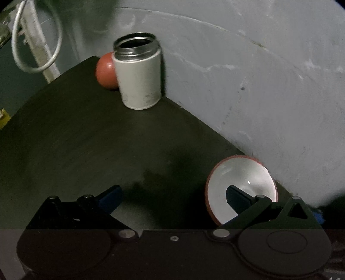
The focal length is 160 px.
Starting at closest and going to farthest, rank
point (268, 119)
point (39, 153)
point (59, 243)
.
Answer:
point (59, 243), point (268, 119), point (39, 153)

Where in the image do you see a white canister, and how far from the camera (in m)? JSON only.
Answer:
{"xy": [139, 75], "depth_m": 0.213}

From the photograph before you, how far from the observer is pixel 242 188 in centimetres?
19.4

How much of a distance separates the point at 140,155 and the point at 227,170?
0.393 feet

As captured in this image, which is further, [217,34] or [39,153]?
[39,153]

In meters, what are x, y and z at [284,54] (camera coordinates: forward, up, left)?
(0.107, 0.091, -0.105)

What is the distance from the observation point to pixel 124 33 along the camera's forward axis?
238 mm

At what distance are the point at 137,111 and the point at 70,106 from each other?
14.7 centimetres

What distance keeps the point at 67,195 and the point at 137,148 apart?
12.9 centimetres

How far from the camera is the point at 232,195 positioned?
137 millimetres

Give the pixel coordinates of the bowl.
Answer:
[240,185]

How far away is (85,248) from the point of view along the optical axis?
0.154ft

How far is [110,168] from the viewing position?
0.22 m

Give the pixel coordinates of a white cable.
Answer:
(15,47)

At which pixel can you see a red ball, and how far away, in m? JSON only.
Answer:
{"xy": [106, 70], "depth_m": 0.245}

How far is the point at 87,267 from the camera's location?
0.04m

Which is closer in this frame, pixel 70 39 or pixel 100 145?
pixel 100 145

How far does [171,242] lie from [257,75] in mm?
175

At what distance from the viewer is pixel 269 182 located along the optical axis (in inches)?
6.93

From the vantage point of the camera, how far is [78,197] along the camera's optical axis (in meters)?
0.19

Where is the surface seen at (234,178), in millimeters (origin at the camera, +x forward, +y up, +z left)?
(195, -37, -78)
